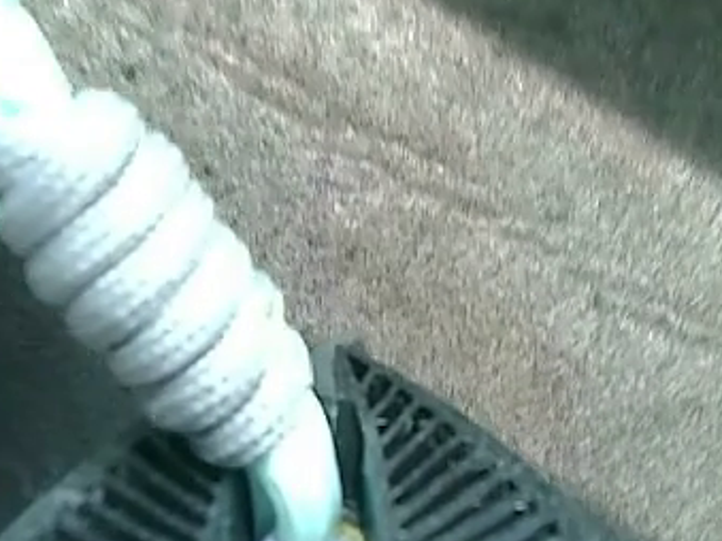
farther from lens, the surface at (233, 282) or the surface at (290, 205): The surface at (290, 205)
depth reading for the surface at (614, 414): 9.8 inches
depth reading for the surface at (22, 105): 3.7 inches
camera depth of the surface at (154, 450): 4.3 inches
